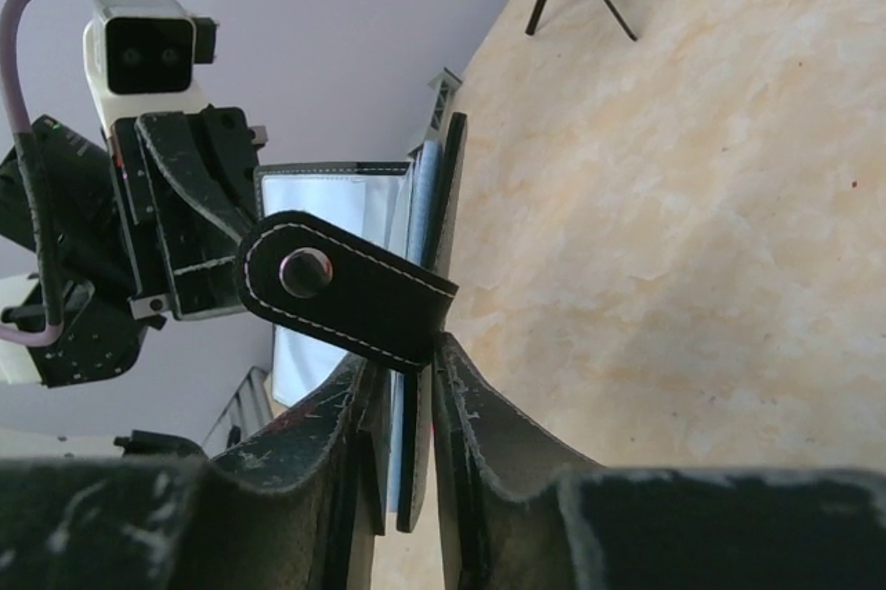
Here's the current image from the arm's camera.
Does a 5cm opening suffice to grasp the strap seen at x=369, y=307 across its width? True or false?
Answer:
true
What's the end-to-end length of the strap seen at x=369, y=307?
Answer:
4.5cm
